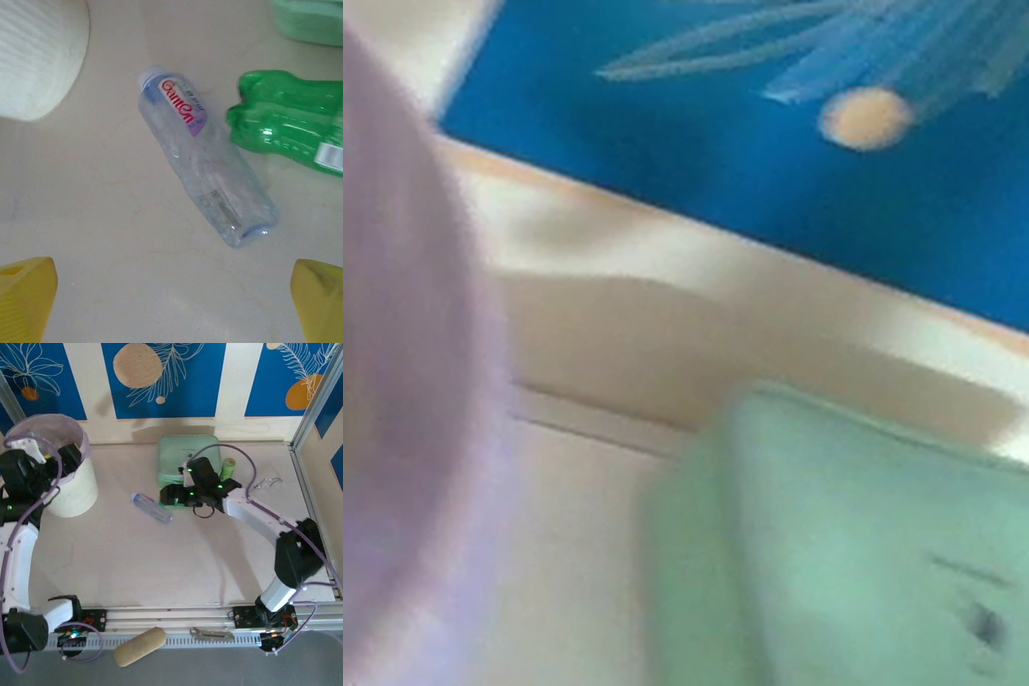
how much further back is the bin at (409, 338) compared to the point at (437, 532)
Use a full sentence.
Subtracting the depth of the point at (437, 532) from that of the bin at (409, 338) gives 4.4cm.
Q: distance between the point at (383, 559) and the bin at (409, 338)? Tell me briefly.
Straight-line distance, the point at (383, 559) to the bin at (409, 338): 5.6cm.
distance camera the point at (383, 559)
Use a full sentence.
The image puts the point at (383, 559) at a depth of 18.3cm.
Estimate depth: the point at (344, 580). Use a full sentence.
The camera is separated from the point at (344, 580) by 18.3cm.
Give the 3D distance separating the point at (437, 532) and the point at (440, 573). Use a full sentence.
Measured point to point, the point at (437, 532) and the point at (440, 573) are 0.8cm apart.
